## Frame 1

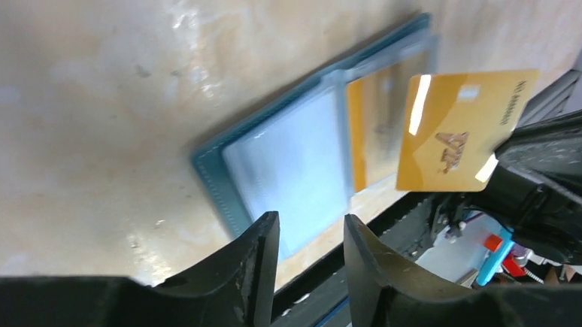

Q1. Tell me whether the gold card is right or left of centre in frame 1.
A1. right

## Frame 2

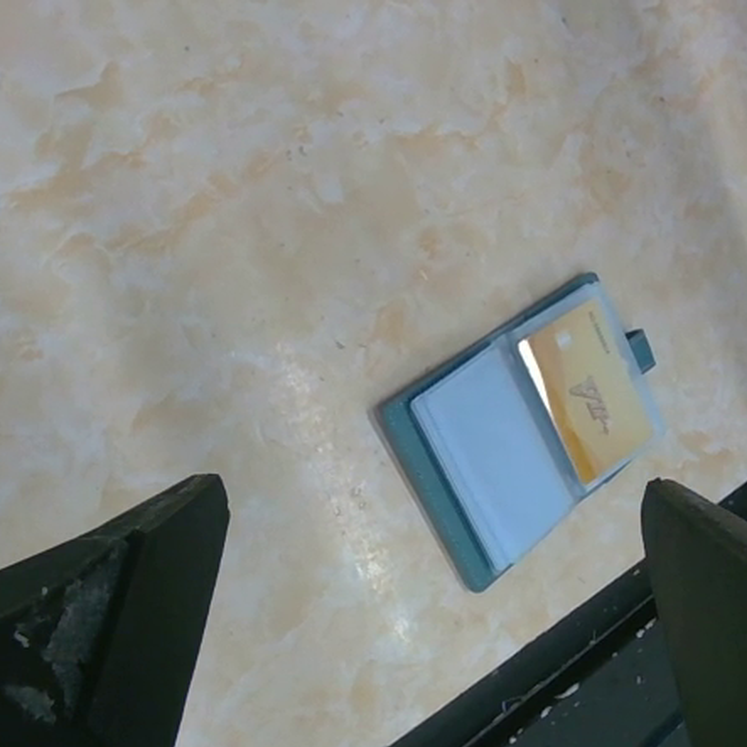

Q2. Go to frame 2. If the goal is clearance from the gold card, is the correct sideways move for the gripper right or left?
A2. left

